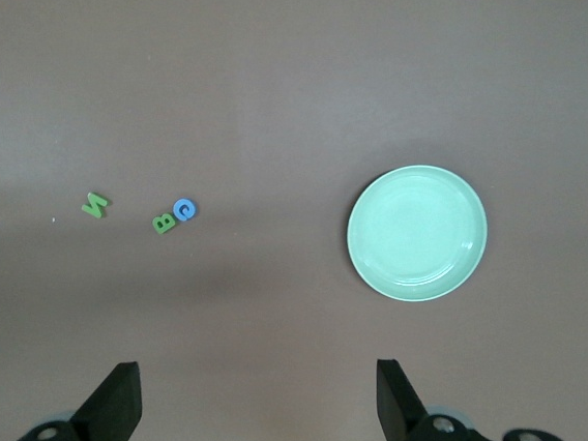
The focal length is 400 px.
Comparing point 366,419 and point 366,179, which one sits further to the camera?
point 366,419

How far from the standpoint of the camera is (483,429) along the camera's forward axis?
64.5 centimetres

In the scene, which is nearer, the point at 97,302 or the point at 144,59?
the point at 144,59

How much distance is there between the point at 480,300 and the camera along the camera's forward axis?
614mm

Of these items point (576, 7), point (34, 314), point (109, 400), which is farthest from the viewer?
point (34, 314)

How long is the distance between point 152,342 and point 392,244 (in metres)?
0.40

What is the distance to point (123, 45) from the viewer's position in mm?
556

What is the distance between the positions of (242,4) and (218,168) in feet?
0.75

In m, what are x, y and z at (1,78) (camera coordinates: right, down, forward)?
(-0.420, -0.204, 0.561)

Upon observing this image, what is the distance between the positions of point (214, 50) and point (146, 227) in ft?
0.90

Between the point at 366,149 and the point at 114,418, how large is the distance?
512 millimetres

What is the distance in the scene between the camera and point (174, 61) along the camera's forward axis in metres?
0.56

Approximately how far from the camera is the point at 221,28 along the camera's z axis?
0.55 m

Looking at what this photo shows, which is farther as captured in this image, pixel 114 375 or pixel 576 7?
pixel 576 7

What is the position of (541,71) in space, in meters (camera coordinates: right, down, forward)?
(0.347, -0.208, 0.565)

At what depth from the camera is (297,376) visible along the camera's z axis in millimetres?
632

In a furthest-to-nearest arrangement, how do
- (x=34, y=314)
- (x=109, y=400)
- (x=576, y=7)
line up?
1. (x=34, y=314)
2. (x=576, y=7)
3. (x=109, y=400)

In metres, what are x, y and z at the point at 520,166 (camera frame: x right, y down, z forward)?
(0.328, -0.079, 0.584)

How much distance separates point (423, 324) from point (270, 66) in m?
0.45

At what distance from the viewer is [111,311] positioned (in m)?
0.61

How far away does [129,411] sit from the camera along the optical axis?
0.14 meters

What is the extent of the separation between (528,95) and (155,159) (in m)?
0.54

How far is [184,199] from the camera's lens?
58.8 centimetres
